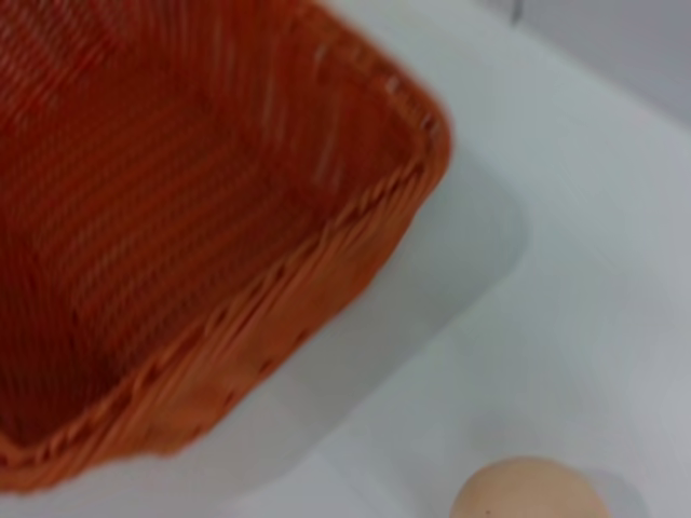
1. What's farther from the viewpoint: the spot at pixel x=221, y=77 or the spot at pixel x=335, y=418?
the spot at pixel x=221, y=77
2. Find the distance between the spot at pixel x=219, y=239 and the camera.
32.4 cm
3. Give me the depth of the spot at pixel x=541, y=167.
32.5 cm
4. the spot at pixel x=79, y=457 vs the spot at pixel x=661, y=42, which is further away
the spot at pixel x=661, y=42
5. Estimate depth: the spot at pixel x=200, y=164.
34.7 cm
